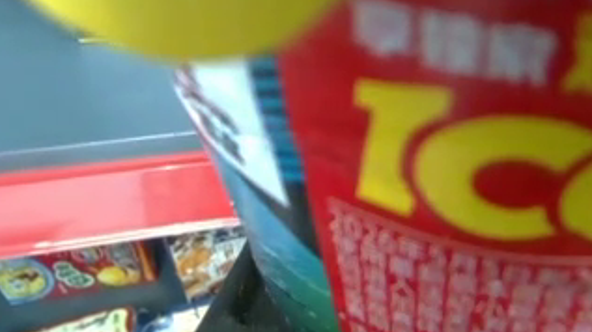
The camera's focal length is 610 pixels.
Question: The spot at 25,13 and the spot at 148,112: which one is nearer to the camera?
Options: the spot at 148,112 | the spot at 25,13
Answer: the spot at 148,112

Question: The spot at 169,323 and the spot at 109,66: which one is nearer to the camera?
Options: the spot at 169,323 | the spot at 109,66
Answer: the spot at 109,66

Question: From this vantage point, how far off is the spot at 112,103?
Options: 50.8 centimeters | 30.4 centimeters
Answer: 30.4 centimeters

